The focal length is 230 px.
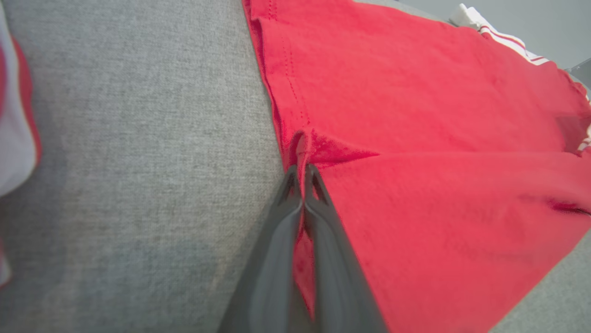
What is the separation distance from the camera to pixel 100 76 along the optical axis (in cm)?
9.5

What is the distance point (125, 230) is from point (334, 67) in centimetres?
13.6

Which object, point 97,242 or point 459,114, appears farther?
point 459,114

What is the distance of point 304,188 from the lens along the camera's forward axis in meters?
0.09

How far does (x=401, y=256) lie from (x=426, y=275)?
0.01m

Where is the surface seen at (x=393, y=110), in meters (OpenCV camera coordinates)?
(0.063, -0.032, 0.145)

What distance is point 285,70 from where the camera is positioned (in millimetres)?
128

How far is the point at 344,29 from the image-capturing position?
16.3cm

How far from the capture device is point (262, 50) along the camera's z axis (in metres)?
0.13

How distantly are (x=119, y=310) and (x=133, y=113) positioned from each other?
7.3 centimetres

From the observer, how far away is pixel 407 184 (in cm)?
12.1

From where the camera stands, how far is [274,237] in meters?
0.07

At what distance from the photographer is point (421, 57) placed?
18.3cm

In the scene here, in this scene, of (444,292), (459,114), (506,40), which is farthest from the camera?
(506,40)

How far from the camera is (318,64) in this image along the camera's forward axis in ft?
0.46

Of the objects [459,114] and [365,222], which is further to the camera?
[459,114]

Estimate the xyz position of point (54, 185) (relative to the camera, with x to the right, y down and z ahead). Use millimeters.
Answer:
(-85, 9, 75)

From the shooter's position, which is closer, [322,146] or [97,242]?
[97,242]

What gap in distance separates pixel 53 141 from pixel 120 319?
0.07m

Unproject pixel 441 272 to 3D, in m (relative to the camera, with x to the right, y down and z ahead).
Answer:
(0.073, 0.056, 0.109)

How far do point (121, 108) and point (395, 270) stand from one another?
140 millimetres

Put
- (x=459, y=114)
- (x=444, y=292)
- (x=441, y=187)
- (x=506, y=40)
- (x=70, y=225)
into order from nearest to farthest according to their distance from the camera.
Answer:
(x=70, y=225) < (x=444, y=292) < (x=441, y=187) < (x=459, y=114) < (x=506, y=40)

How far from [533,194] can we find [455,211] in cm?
8.1
